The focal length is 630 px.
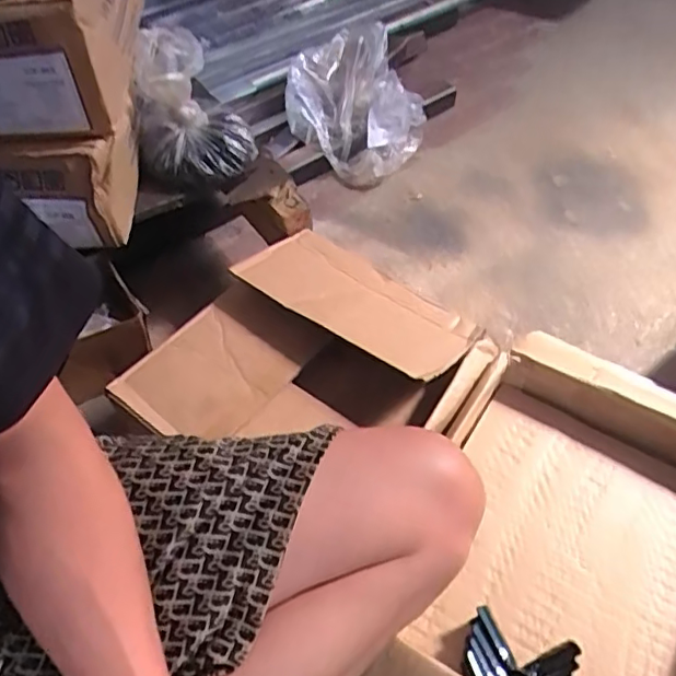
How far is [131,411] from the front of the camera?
63.6cm

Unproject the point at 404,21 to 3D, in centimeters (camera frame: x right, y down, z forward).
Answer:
(14.2, -68.1, 136.6)

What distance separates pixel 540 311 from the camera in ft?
2.910

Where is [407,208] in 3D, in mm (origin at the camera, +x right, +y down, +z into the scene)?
(107, -199, 977)

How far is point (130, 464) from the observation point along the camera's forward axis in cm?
46.6

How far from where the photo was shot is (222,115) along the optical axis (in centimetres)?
77.2

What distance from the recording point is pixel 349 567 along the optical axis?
1.467ft

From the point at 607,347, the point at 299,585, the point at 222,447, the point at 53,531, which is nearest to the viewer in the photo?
the point at 53,531

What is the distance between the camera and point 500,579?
22.84 inches

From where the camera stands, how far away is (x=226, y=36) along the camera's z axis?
1.193m

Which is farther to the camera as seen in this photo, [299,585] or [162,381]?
[162,381]

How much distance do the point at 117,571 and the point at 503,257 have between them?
745 millimetres

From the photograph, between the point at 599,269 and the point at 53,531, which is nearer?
the point at 53,531

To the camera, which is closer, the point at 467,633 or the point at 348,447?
the point at 348,447

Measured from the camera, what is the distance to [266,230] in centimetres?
84.1

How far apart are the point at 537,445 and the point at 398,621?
28.0 centimetres

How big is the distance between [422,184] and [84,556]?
0.838 metres

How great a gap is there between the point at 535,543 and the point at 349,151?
2.193ft

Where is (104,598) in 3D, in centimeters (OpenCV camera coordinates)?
(-14.1, 15.8, 38.3)

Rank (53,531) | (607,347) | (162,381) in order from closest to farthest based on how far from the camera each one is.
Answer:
(53,531)
(162,381)
(607,347)

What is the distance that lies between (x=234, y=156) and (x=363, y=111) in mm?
350

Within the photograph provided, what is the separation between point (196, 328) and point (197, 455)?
0.255 metres

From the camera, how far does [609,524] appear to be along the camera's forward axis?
0.618 m
